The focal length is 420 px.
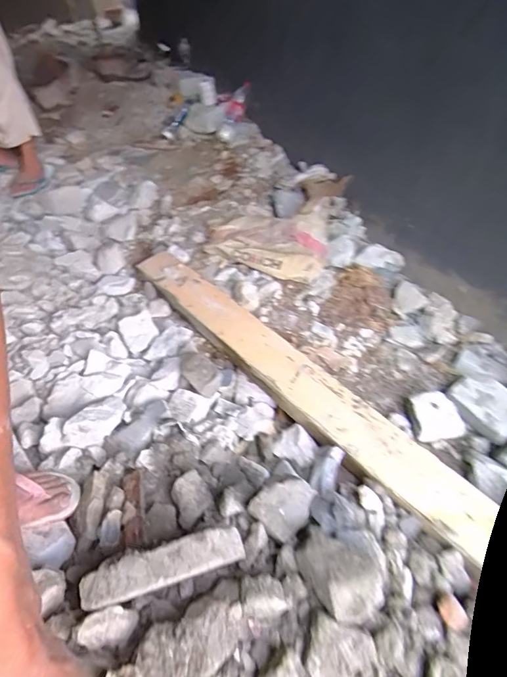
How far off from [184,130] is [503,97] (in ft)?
5.235

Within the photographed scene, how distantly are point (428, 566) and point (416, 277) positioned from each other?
37.13 inches

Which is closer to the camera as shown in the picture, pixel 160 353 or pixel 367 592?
pixel 367 592

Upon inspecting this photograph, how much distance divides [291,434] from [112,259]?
837 millimetres

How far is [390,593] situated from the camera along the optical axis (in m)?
0.623

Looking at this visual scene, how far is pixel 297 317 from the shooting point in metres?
1.233

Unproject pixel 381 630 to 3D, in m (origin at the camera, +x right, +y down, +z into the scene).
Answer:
(0.173, 0.394, 0.564)

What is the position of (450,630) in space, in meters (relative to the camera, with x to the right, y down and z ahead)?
(0.275, 0.409, 0.586)

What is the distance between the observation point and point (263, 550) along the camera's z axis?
67.4 cm

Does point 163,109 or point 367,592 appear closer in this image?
point 367,592

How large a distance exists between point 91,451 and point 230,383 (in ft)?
1.116

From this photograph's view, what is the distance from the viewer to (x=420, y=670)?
0.548 m

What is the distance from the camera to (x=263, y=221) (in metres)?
1.495

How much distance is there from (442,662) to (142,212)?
160.7 centimetres

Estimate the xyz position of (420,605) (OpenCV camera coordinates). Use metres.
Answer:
(0.245, 0.391, 0.612)

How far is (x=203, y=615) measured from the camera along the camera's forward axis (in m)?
0.557

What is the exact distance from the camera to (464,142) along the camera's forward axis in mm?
1086

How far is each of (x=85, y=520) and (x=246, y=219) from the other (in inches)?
45.52

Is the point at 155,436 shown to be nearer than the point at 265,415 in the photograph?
Yes

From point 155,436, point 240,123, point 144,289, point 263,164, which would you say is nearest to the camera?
point 155,436

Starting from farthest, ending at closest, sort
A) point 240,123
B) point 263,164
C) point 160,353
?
point 240,123 > point 263,164 > point 160,353

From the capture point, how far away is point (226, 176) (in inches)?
72.88

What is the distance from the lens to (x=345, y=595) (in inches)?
22.27
